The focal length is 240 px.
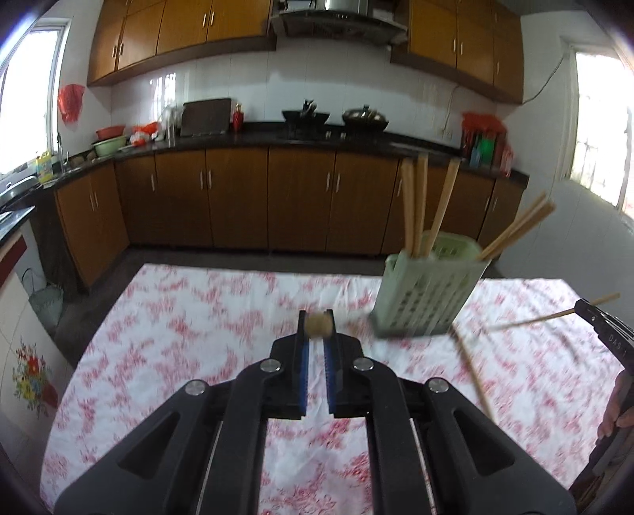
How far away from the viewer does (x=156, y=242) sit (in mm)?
1503

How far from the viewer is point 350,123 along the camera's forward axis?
4.543 feet

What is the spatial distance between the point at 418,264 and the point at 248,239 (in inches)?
54.85

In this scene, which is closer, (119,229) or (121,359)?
(121,359)

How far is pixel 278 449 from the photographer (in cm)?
18.6

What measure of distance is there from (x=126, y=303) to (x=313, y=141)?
3.983 ft

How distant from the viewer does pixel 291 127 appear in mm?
1414

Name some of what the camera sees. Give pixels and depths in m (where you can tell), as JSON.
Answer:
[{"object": "red bag", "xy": [70, 101]}, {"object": "cabinets", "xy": [237, 197], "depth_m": 1.371}, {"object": "wall tiles", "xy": [253, 82], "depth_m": 1.443}, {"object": "chopsticks", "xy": [419, 197], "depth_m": 0.184}, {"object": "countertop", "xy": [356, 138], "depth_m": 1.377}, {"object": "pale green slotted plastic holder", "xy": [426, 293], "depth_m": 0.279}]

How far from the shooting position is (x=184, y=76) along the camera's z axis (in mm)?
1335

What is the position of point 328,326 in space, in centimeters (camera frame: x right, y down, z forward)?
(0.6, 3.0, 10.7)

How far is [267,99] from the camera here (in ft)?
5.00

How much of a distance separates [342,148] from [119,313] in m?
1.27

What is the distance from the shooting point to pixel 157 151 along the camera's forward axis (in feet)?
3.83

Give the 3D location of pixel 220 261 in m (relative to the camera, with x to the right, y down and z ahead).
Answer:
(-0.619, 0.018, 1.499)

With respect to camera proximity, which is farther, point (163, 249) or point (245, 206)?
point (163, 249)

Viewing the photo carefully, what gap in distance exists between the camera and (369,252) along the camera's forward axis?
1.61 metres

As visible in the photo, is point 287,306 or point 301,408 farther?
point 287,306

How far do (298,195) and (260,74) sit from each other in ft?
3.47
